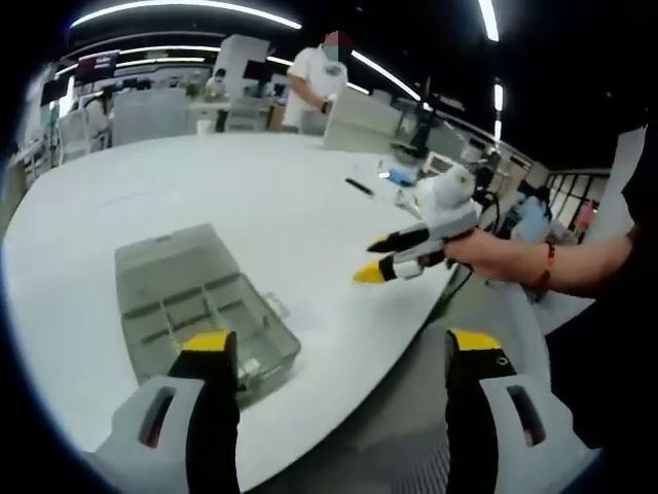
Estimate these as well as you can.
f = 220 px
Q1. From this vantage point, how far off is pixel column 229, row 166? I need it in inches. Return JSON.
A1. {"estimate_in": 23.0}

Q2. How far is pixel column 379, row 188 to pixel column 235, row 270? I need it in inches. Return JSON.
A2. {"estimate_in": 25.5}

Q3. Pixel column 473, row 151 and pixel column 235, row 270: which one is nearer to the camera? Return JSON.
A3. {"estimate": "pixel column 235, row 270"}

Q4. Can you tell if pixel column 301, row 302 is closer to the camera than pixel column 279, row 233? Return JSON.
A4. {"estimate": true}

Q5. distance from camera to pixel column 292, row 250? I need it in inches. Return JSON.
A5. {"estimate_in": 14.3}

